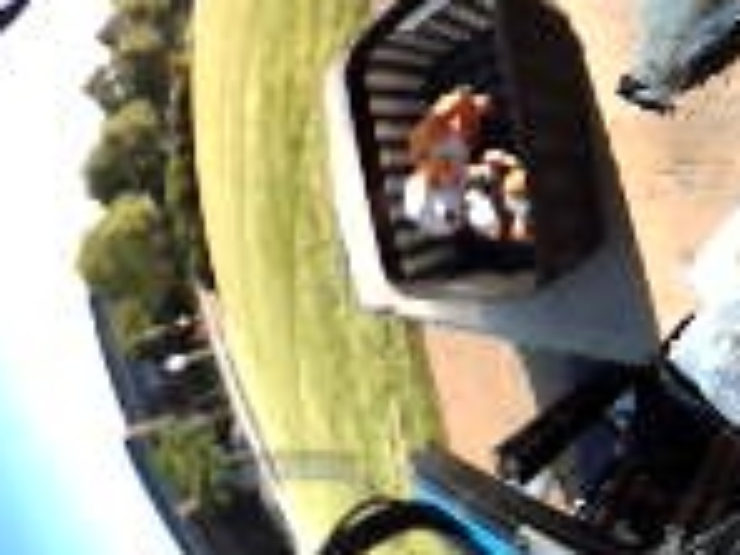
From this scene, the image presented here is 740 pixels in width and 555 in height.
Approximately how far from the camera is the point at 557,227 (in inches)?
12.76

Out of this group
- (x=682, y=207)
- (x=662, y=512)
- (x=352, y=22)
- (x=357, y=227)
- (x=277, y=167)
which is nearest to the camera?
(x=682, y=207)

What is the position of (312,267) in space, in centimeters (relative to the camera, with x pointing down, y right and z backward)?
(-7.7, -43.9, -303.4)

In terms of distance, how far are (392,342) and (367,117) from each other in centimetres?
167.1

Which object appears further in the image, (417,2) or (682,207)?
(417,2)

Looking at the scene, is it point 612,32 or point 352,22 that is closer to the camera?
point 612,32

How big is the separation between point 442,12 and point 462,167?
20.4cm

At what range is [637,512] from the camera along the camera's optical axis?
1.288ft

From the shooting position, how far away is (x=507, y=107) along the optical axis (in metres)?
0.454

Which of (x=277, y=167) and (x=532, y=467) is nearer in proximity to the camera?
(x=532, y=467)

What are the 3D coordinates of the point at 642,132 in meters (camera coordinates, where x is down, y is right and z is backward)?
(-0.160, 0.262, -0.306)

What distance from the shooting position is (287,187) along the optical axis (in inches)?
125.20

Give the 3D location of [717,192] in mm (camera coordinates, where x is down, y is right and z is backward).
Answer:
(-92, 311, -249)

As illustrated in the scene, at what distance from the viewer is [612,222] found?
1.187 feet

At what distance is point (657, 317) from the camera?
1.099ft

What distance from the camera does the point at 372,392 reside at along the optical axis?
2612 mm

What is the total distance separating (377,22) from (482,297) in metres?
0.372

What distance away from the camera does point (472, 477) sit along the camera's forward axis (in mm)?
462

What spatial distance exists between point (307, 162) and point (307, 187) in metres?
0.175

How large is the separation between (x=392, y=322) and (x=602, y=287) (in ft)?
5.512

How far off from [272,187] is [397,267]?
3199mm

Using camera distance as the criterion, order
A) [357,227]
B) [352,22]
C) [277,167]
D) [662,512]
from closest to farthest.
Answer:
[662,512] < [357,227] < [352,22] < [277,167]

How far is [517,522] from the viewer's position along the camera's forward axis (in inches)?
14.13
